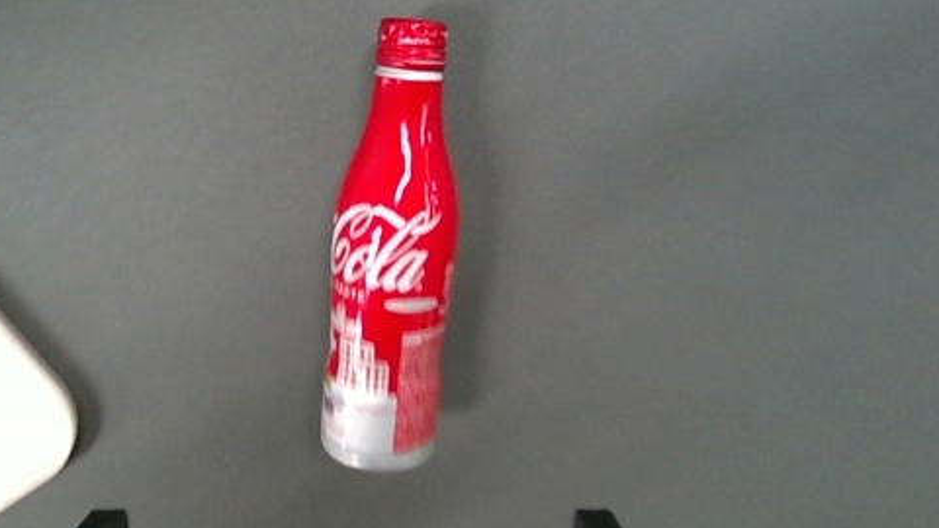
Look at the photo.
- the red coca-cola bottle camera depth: 28.2 cm
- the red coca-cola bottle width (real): 4.7 cm
